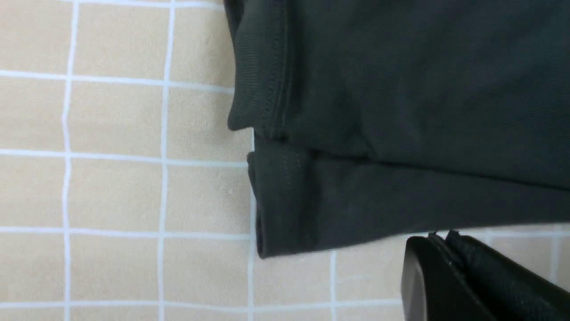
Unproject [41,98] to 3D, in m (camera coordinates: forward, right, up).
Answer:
(0.201, -0.121, 0.033)

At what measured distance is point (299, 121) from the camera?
209 millimetres

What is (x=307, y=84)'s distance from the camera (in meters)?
0.206

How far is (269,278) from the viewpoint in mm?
224

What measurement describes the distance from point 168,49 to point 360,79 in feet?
0.329

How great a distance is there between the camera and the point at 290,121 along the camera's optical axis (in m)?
0.208

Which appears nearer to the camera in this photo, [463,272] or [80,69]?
[463,272]

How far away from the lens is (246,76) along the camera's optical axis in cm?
20.3

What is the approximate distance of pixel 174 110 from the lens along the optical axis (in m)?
0.210

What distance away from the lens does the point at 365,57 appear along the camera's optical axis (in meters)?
0.209

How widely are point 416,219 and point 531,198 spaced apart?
69 millimetres

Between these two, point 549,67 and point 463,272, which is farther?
point 549,67

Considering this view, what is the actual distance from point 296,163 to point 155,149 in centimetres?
7.4

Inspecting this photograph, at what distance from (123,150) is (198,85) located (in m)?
0.051

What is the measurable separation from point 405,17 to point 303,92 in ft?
0.220

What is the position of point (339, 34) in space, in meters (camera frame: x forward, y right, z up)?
(0.209, 0.028, 0.068)

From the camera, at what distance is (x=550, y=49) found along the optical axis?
8.60 inches

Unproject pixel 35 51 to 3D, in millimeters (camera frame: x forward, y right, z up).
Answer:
(199, -124, 56)

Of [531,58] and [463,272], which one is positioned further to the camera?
[531,58]

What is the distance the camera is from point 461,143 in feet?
0.714

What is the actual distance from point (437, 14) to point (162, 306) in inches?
8.37
